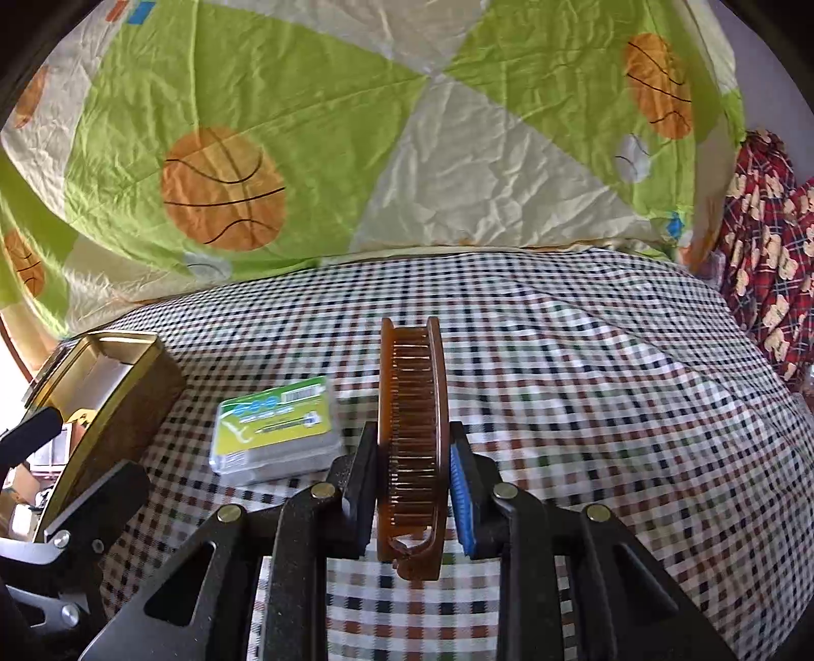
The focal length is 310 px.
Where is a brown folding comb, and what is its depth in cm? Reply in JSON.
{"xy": [413, 414], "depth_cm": 10.7}
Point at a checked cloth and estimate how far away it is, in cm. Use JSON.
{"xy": [606, 377], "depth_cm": 18.9}
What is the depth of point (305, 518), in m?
0.065
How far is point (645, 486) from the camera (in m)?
0.123
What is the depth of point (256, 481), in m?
0.149
